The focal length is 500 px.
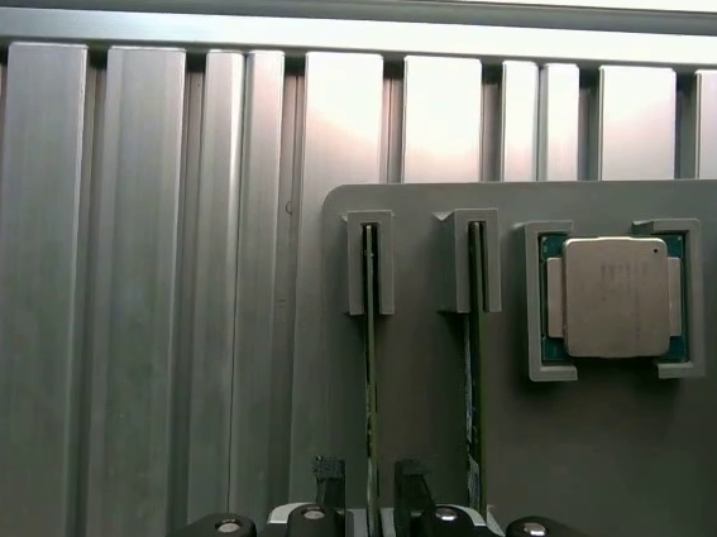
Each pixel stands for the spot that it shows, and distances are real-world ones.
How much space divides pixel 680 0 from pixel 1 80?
0.279 m

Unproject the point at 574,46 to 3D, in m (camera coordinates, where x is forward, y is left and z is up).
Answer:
(0.207, -0.088, 0.091)

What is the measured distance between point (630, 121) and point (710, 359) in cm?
9.9

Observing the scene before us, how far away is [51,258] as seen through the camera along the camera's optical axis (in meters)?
0.192

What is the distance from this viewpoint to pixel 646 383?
0.191m

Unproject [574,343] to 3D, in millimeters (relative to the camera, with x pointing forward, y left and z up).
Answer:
(178, -77, -27)

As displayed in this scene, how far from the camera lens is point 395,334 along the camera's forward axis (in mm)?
189

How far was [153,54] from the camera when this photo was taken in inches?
7.84

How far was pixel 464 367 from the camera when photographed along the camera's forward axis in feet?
0.615

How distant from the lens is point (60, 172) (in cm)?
19.4

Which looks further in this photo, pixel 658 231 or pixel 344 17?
pixel 344 17

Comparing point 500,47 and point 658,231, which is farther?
point 500,47

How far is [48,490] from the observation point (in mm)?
185

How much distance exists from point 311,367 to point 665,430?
139mm

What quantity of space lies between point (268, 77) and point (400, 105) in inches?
2.12

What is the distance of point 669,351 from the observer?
0.597 feet

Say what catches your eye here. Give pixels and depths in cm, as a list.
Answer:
- processor (612, 295): 17.8 cm
- ram (369, 356): 16.7 cm
- grey tray (429, 408): 18.7 cm
